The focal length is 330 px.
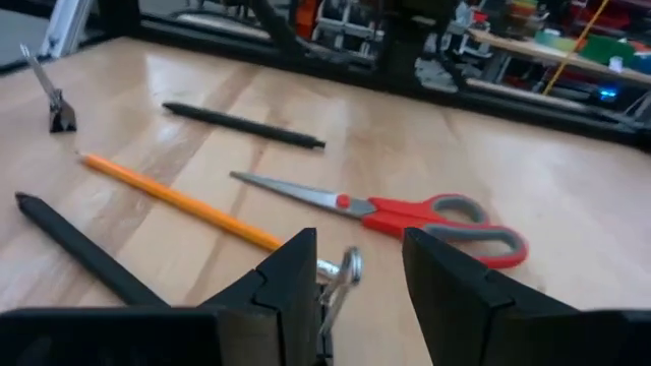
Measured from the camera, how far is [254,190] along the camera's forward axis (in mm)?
218

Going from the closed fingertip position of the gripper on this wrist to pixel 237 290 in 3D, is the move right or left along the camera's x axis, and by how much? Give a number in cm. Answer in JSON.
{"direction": "left", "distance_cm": 2.8}

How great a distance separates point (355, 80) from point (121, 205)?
320 mm

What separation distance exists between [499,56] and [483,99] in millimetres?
1987

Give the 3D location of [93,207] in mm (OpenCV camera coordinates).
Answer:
(-128, 13, 178)

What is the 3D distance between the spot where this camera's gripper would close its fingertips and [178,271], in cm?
9.7

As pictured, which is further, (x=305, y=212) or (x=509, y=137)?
(x=509, y=137)

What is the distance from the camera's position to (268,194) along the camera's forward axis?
0.216 metres

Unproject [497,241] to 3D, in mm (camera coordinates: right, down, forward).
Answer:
(115, 38, 221)

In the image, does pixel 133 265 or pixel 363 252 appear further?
pixel 363 252

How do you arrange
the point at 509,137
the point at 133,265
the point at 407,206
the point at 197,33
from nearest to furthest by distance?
1. the point at 133,265
2. the point at 407,206
3. the point at 509,137
4. the point at 197,33

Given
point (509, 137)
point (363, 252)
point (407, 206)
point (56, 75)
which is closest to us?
point (363, 252)

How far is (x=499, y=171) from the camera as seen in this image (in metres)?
0.311

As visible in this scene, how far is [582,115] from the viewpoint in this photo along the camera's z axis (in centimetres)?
47.3

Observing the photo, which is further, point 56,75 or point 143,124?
point 56,75

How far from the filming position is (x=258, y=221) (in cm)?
19.5

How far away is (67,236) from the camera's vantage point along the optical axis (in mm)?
152

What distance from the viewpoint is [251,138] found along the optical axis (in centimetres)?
27.0

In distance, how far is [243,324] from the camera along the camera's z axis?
0.136 ft

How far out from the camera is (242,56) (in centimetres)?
41.7

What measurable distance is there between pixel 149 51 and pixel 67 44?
0.259ft

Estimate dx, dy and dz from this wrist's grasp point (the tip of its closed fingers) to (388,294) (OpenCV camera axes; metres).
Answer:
(0.021, 0.038, 0.061)

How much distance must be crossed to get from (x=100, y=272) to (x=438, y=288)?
141 mm

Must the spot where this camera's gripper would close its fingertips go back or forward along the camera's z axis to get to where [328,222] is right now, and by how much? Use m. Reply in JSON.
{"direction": "forward", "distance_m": 0.097}

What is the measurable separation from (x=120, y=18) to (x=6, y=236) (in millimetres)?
346

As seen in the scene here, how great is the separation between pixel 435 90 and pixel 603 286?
291mm

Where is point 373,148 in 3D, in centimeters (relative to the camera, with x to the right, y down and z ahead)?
(4.2, -3.2, 29.7)
